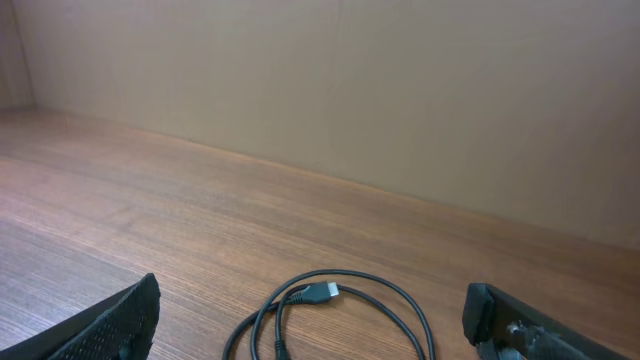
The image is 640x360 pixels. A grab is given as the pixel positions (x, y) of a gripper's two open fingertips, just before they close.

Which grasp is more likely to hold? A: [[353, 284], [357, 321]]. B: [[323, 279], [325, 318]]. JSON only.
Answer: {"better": "B", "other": "misses"}

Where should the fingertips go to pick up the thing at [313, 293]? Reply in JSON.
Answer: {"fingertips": [[295, 275], [343, 314]]}

